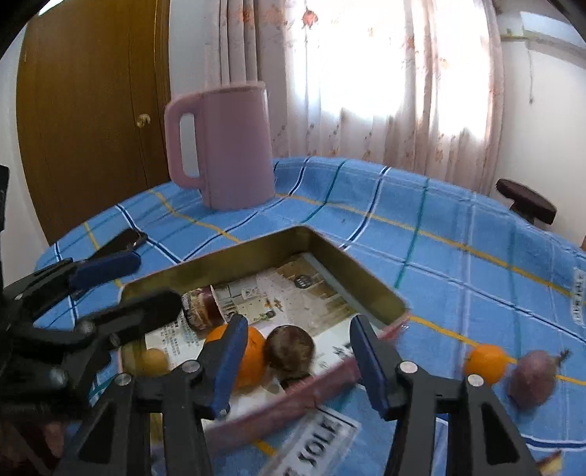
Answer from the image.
From the lens, pixel x=410, y=344 is about 6.6 in away.
The distance between the lens and the dark brown fruit at x=288, y=352 is 5.5 in.
From where the picture was taken, the small jar at x=200, y=309 is about 6.8 in away.
